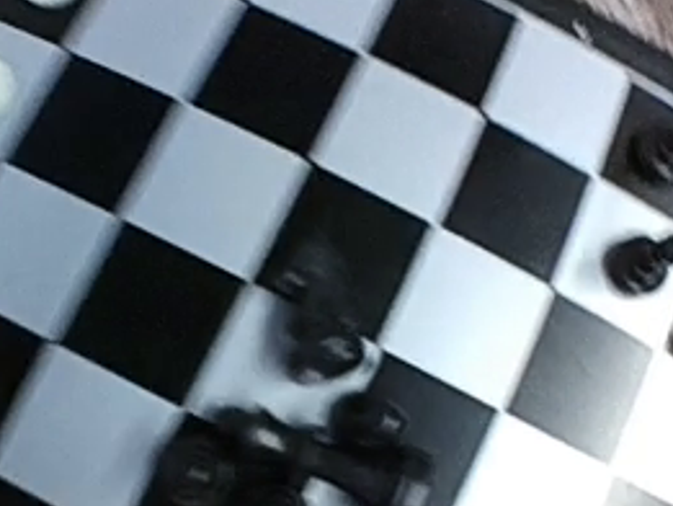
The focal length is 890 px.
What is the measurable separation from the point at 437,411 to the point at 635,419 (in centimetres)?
5.0

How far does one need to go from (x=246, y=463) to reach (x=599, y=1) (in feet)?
0.55

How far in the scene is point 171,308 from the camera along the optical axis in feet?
0.62

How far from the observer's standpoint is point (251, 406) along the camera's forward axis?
18.8cm

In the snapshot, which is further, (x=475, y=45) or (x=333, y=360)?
(x=475, y=45)

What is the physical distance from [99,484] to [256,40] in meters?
0.11

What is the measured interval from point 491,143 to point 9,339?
0.397 feet

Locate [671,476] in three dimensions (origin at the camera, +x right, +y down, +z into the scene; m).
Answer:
(0.082, 0.051, 0.200)

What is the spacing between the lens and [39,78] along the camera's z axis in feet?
0.65

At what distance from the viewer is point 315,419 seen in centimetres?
18.9

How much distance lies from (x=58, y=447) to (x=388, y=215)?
90mm

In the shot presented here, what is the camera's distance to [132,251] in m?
0.19

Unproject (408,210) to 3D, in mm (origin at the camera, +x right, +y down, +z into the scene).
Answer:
(17, -10, 204)

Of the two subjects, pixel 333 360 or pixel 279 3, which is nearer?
pixel 333 360

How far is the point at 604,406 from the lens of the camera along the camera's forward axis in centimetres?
20.1

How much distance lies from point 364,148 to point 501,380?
0.06m

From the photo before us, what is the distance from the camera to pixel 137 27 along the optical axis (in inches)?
8.08

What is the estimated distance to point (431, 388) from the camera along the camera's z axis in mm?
195

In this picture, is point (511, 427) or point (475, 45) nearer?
point (511, 427)

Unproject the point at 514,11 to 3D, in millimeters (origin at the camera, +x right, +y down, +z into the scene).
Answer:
(47, -62, 222)

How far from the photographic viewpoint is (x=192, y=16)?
208mm
